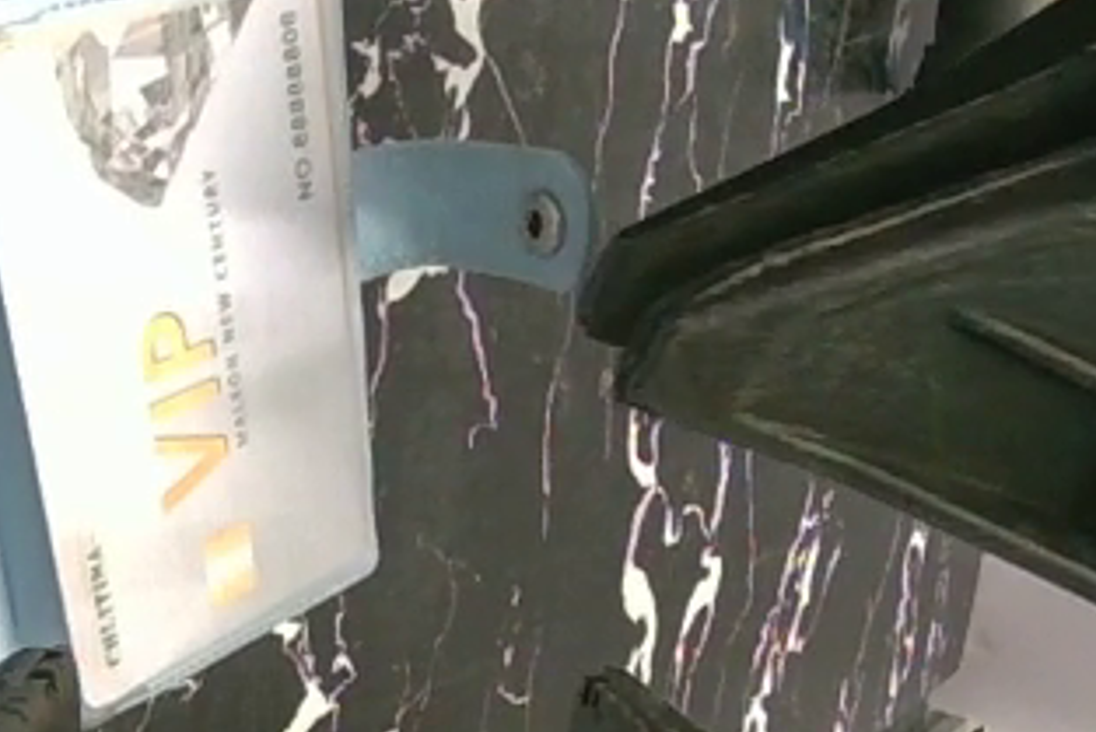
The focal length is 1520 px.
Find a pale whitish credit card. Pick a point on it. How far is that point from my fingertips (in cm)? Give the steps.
Where the fingertips would meet: at (316, 696), depth ≈ 14.9 cm
Pale whitish credit card: at (155, 106), depth ≈ 18.4 cm
Forward = object depth - fingertip depth = 18.4 - 14.9 = 3.5 cm
Right of the fingertips ≈ -2.0 cm
Down from the fingertips ≈ -6.7 cm
Distance = sqrt(forward^2 + right^2 + down^2) = sqrt(3.5^2 + (-2.0)^2 + (-6.7)^2) = 7.8 cm
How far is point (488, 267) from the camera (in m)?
0.240
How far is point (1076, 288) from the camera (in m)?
0.170
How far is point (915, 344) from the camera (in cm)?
17.3
